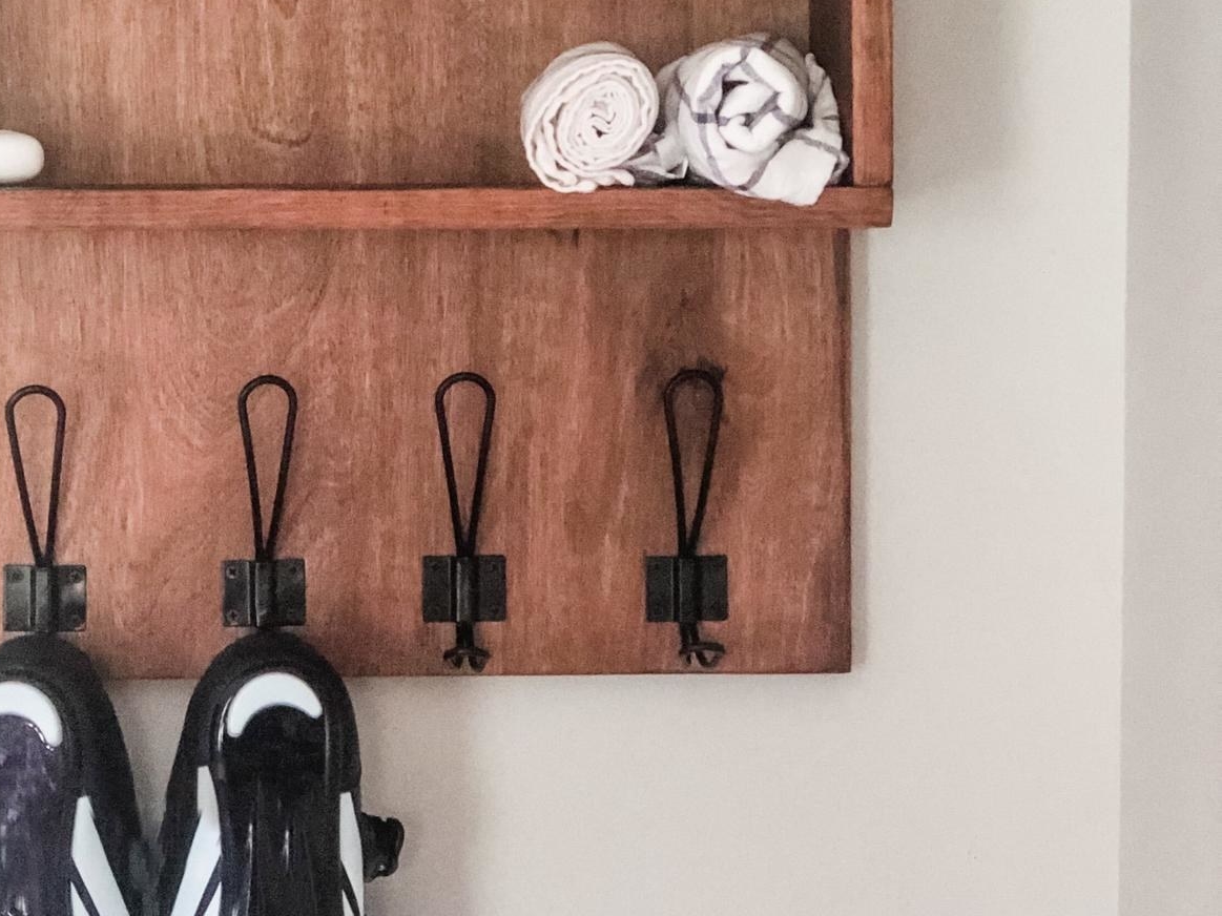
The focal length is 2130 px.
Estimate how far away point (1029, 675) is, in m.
1.088
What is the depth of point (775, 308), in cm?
106.7
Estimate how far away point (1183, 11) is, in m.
1.029
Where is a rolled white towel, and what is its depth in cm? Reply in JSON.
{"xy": [749, 121], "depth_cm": 94.2}
